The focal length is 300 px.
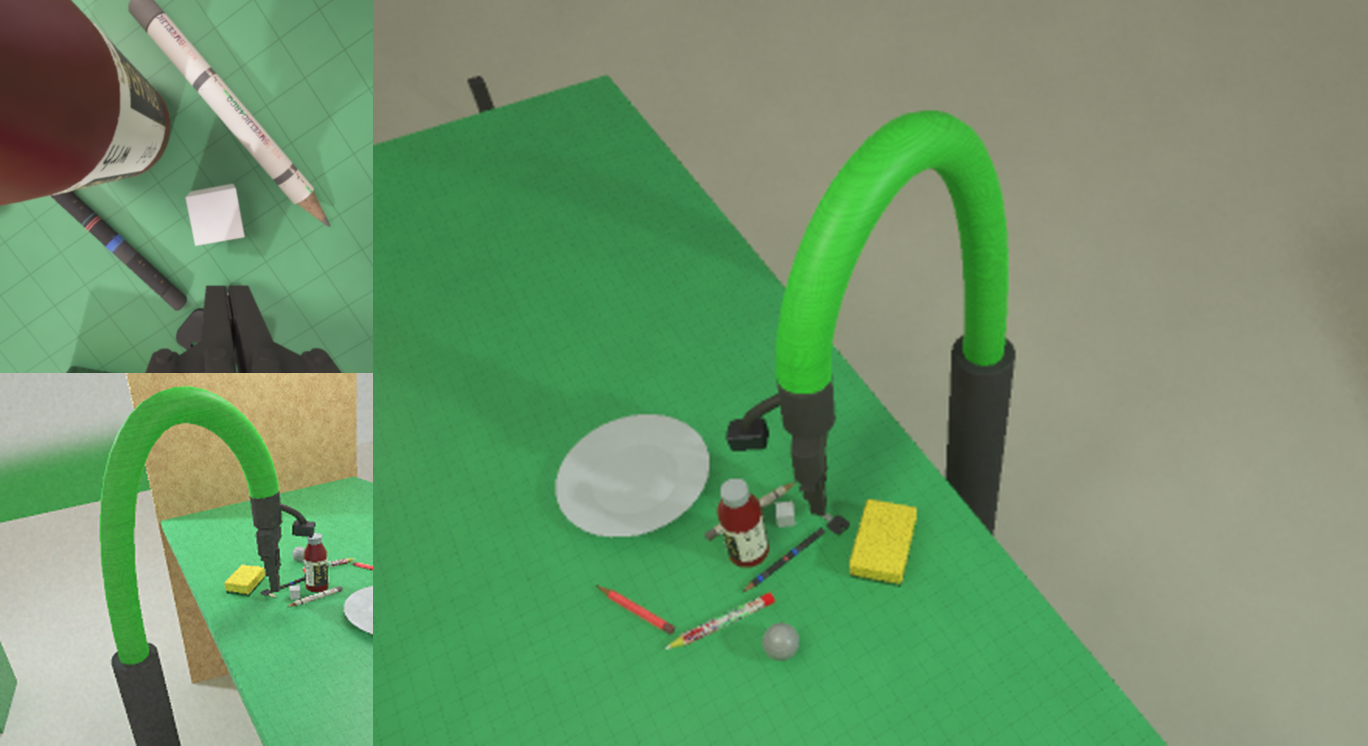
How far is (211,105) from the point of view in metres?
0.135

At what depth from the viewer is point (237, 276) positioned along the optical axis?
0.149 m

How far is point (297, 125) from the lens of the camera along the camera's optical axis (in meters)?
0.139

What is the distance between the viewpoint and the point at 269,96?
139mm

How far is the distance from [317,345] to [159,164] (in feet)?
0.400

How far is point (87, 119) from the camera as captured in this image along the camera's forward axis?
6.0 cm

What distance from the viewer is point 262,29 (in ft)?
0.449

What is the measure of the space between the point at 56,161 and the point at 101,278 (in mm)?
112

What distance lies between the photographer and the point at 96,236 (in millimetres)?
146

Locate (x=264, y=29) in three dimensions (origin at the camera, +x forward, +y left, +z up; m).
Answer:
(0.137, -0.035, 0.070)

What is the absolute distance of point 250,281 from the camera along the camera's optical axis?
0.487 ft

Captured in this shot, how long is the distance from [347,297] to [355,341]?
24 millimetres

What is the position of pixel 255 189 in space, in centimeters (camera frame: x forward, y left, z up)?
(14.4, -3.4, -0.2)

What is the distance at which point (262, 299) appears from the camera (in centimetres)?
14.8

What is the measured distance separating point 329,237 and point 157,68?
11.5cm

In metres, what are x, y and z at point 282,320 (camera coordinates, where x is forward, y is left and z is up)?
(0.148, -0.049, -0.068)
